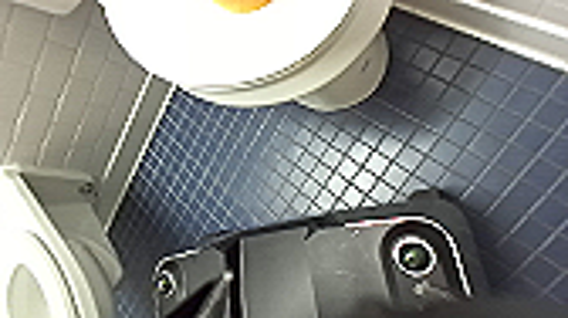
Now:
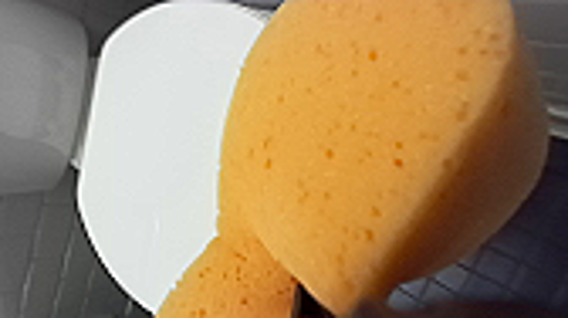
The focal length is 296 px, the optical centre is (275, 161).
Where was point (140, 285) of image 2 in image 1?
[168, 69]
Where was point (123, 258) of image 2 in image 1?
[152, 51]
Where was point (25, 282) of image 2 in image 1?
[21, 113]
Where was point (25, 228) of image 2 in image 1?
[27, 57]
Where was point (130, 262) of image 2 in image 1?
[159, 53]
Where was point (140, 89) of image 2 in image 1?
out of view
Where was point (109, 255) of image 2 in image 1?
[139, 49]
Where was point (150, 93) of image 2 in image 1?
out of view
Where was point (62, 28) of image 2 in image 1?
out of view
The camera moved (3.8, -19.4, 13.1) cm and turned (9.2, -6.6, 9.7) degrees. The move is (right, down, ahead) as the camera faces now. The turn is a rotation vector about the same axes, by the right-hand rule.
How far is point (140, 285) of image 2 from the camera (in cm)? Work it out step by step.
In image 1: (168, 69)
Lens distortion: small
With the camera's turn undone = (168, 69) rotated by (-9.2, 6.6, -9.7) degrees = (199, 136)
Parallax in y = 136 - 285 = -149 px
Pixels from centre = 136 - 161 = -25 px
Depth = (focal length * move down - pixels from centre * move ahead) / parallax = (296 * (-19.4) - (-25) * 13.1) / (-149) = (-5742.4 - (-327.5)) / (-149) = -5414.9 / (-149) = 36.3 cm
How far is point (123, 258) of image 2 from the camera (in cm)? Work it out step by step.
In image 1: (152, 51)
Lens distortion: small
With the camera's turn undone = (152, 51) rotated by (-9.2, 6.6, -9.7) degrees = (183, 123)
Parallax in y = 123 - 258 = -135 px
Pixels from centre = 123 - 161 = -38 px
Depth = (focal length * move down - pixels from centre * move ahead) / parallax = (296 * (-19.4) - (-38) * 13.1) / (-135) = (-5742.4 - (-497.8)) / (-135) = -5244.6 / (-135) = 38.8 cm
